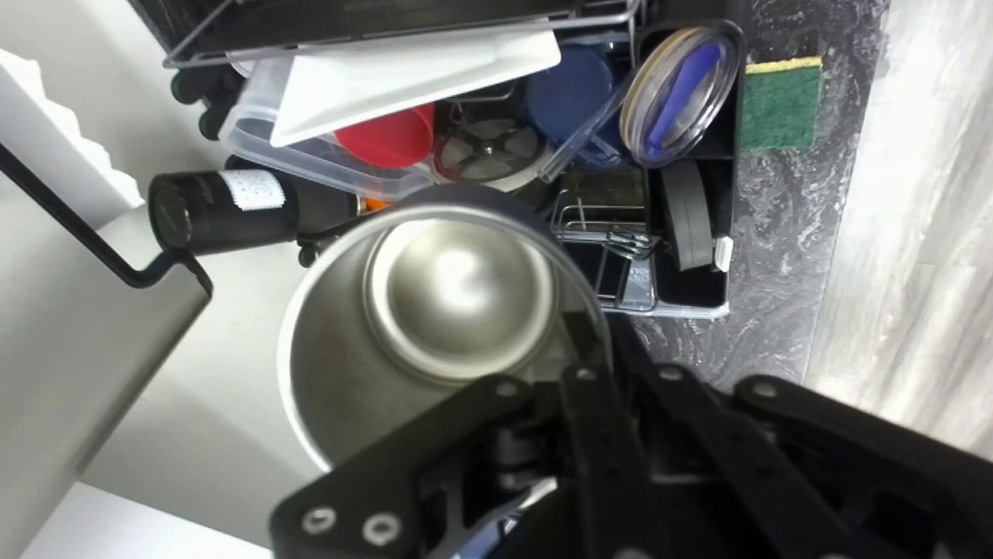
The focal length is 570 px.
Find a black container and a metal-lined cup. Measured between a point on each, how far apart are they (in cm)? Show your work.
Black container: at (219, 210), depth ≈ 51.9 cm
Metal-lined cup: at (443, 300), depth ≈ 21.6 cm
Offset in the image plane ≈ 24.3 cm
Depth offset = 51.9 - 21.6 = 30.3 cm
Total distance = sqrt(offset in the image plane^2 + depth offset^2) = sqrt(24.3^2 + 30.3^2) = 38.8 cm
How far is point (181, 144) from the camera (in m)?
0.628
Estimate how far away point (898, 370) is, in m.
2.210
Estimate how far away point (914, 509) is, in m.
0.097
